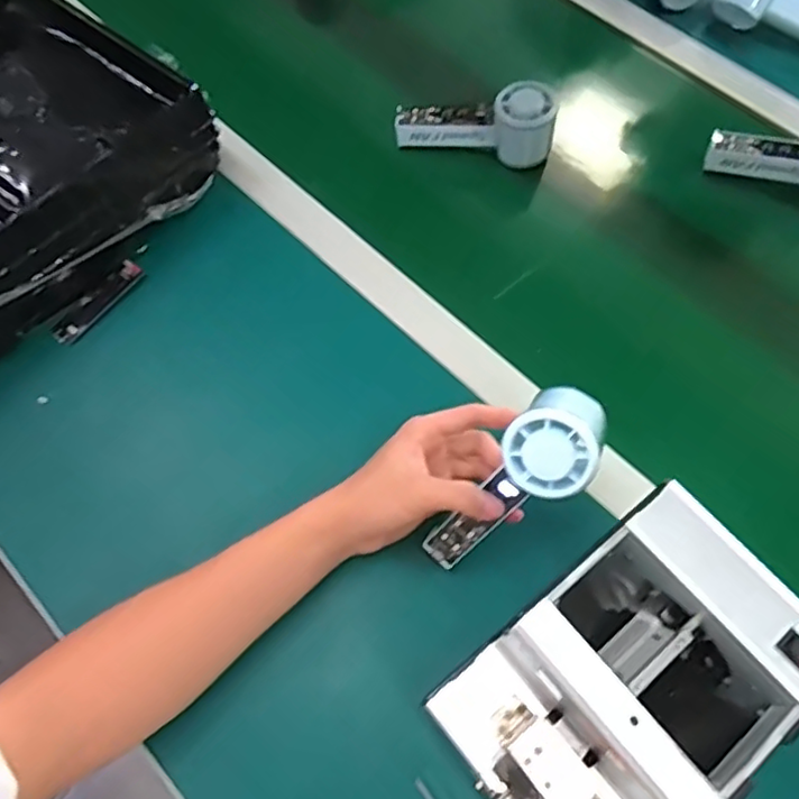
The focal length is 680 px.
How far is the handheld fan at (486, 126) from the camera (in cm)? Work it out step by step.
Edge pixels: (394, 122), (556, 122)
Actual size: about 15.8 cm
Size in pixels = 556 - 394 = 162 px
Distance from the camera = focal length * actual size / size in pixels = 680 * 15.8 / 162 = 66.3 cm
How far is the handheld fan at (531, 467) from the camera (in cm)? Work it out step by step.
Edge pixels: (588, 394), (447, 570)
Actual size: about 15.1 cm
Size in pixels = sqrt((588 - 447)^2 + (570 - 394)^2) = 226 px
Distance from the camera = focal length * actual size / size in pixels = 680 * 15.1 / 226 = 45.4 cm
